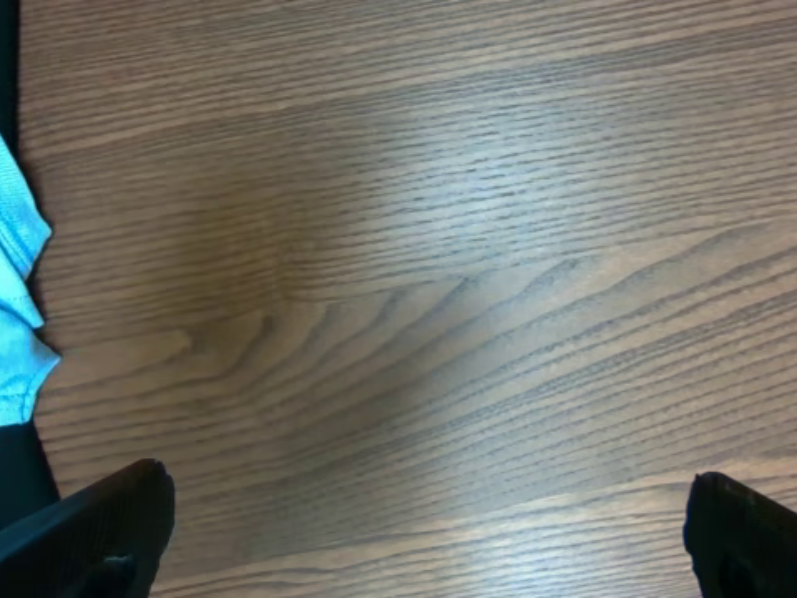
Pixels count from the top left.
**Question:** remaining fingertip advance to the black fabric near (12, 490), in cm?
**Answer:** 11.2

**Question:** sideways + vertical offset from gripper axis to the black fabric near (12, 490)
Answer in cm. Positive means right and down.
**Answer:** -19.5, 11.6

